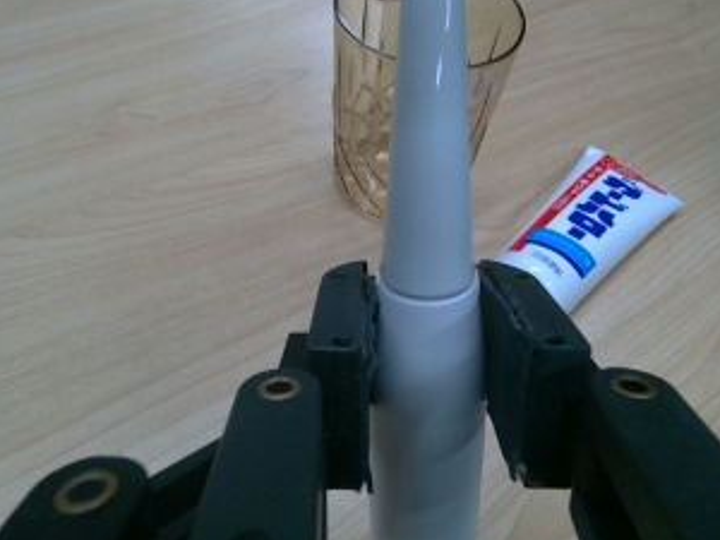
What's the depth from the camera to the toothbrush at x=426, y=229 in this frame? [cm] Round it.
It's roughly 9 centimetres from the lens.
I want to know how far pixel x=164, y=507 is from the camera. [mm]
64 millimetres or so.
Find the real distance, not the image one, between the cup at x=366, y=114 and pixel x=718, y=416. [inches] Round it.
Approximately 8 inches.
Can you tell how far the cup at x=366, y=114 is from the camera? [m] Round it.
Depth: 0.22 metres.
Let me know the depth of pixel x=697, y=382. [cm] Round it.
That's 24 centimetres.
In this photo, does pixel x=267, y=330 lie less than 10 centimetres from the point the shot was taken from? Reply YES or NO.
NO
